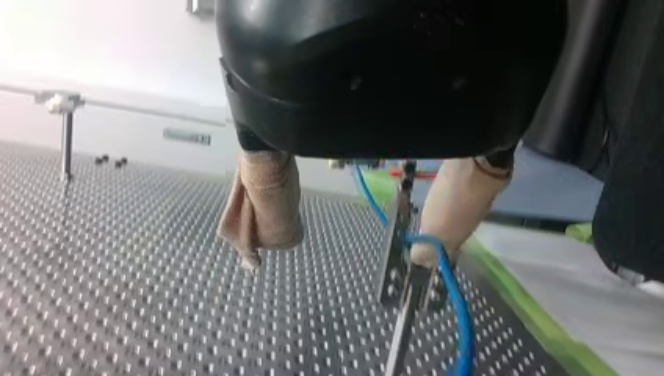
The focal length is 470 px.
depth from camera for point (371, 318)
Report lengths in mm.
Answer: 416 millimeters
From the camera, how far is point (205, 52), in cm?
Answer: 145.6 centimeters
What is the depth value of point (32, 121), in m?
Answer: 1.180 meters
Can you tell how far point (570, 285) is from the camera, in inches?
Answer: 24.0 inches
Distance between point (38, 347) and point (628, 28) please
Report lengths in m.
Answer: 1.307 meters
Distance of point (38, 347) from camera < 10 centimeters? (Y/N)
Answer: N
